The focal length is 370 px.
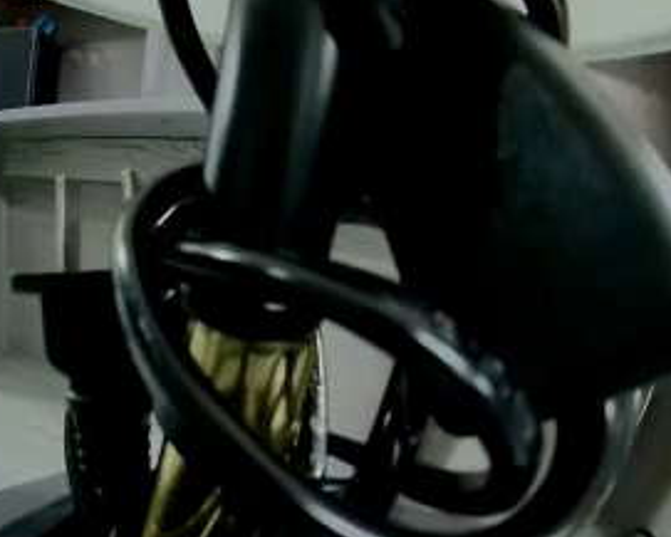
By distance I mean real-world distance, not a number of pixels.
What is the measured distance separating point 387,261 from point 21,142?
45.8cm

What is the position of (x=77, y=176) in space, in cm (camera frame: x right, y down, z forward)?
(-28.5, -11.3, 35.2)

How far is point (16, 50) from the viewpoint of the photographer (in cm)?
26.8

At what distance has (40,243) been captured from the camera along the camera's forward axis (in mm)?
379

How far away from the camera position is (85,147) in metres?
0.346

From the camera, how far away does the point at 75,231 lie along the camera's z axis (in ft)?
1.244

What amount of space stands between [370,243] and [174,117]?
0.212m

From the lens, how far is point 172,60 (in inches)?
10.14

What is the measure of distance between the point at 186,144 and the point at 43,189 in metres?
0.221

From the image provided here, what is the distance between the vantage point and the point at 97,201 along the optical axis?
1.234 ft

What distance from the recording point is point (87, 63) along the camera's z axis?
35.4 cm

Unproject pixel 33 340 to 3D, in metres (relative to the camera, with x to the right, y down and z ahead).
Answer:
(-0.407, 0.103, 0.395)

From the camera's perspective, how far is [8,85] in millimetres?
270
